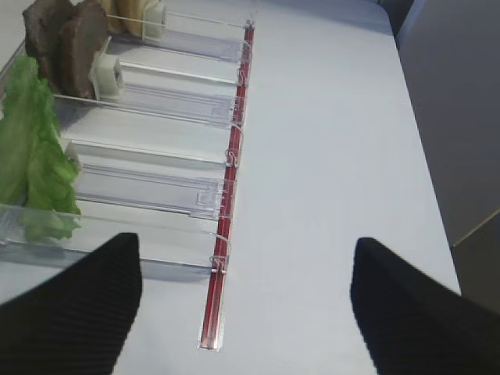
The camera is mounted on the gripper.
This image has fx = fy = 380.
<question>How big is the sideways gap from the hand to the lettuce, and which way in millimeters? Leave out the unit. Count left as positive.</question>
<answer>145</answer>
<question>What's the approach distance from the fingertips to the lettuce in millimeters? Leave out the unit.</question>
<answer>141</answer>
